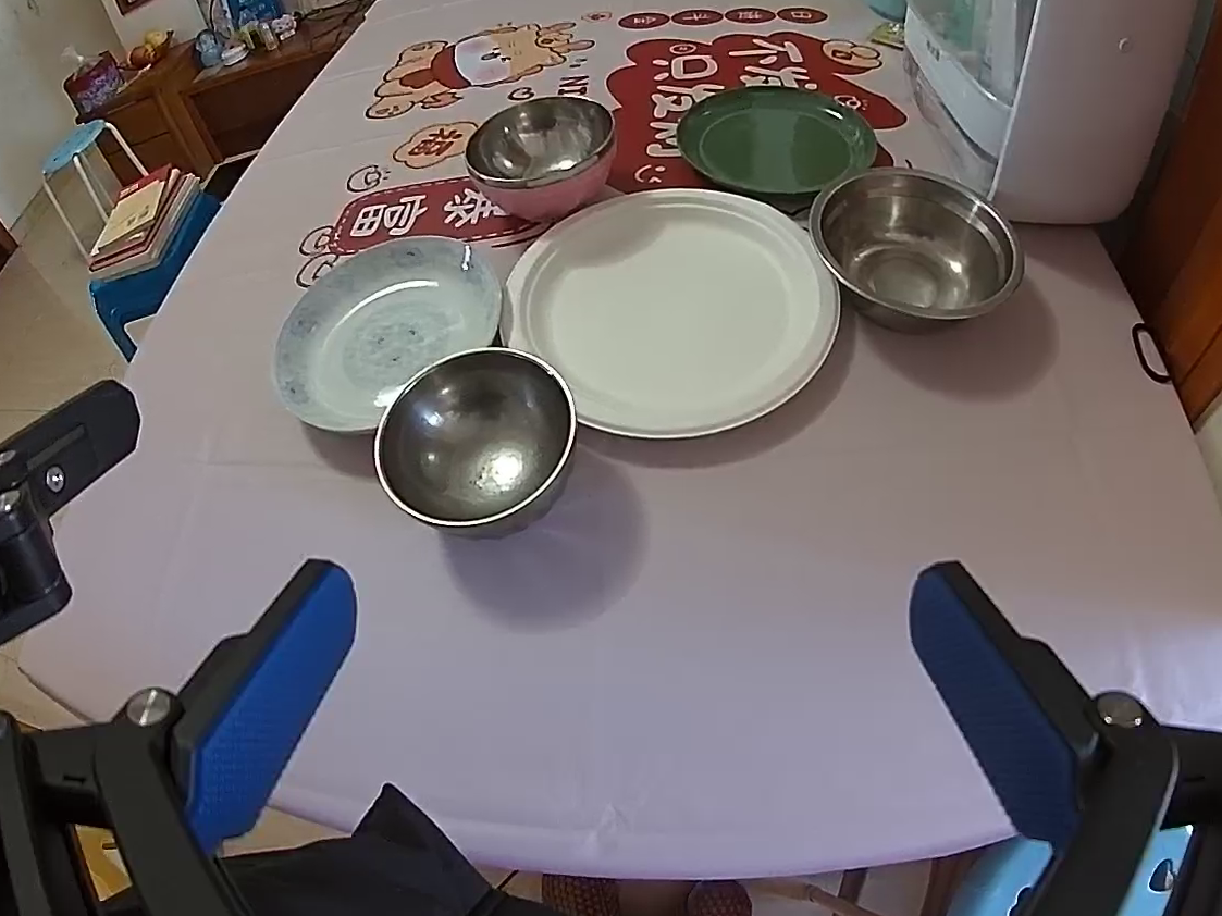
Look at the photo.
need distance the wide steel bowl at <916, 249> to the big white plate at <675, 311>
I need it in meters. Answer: about 0.189 meters
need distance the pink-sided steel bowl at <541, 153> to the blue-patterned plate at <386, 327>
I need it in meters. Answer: about 0.189 meters
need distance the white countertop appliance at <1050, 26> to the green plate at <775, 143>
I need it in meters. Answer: about 0.274 meters
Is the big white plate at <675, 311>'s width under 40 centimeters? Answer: yes
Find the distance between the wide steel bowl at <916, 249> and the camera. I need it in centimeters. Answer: about 46.0 centimeters
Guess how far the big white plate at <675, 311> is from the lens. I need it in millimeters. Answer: about 454 millimeters
